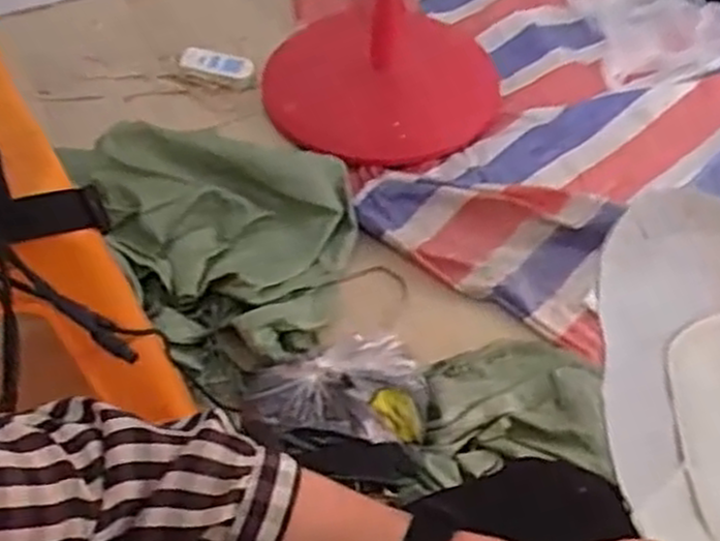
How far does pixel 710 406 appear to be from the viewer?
528mm

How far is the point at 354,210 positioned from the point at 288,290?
18.2 cm

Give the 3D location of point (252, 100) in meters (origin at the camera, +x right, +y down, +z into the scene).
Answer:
(-0.197, -0.311, 1.504)

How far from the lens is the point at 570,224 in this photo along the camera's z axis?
1.200 meters

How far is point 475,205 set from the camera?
1.246 meters

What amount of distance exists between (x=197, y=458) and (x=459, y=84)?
127.4cm

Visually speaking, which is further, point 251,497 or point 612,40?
point 612,40

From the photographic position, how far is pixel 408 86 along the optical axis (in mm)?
1529

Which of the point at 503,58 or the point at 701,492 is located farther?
the point at 503,58

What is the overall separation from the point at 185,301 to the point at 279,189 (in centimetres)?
24.4

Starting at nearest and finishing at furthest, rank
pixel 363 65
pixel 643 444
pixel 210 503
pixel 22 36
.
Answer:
pixel 210 503 < pixel 643 444 < pixel 363 65 < pixel 22 36

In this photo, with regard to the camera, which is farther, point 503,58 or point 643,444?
point 503,58

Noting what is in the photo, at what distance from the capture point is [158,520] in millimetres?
384

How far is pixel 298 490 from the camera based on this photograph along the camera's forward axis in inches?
16.08

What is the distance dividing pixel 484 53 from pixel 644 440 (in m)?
1.221

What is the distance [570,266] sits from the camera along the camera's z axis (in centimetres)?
117.6

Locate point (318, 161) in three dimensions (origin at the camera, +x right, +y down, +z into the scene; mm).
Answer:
(-64, -167, 1262)

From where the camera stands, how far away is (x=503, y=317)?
3.739 ft

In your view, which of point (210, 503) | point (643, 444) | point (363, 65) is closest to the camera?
point (210, 503)

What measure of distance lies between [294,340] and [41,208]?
50.9 centimetres

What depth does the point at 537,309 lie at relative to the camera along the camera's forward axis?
44.81 inches

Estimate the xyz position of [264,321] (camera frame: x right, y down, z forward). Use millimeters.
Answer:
(-124, 66, 1064)

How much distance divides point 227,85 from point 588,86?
2.186 ft
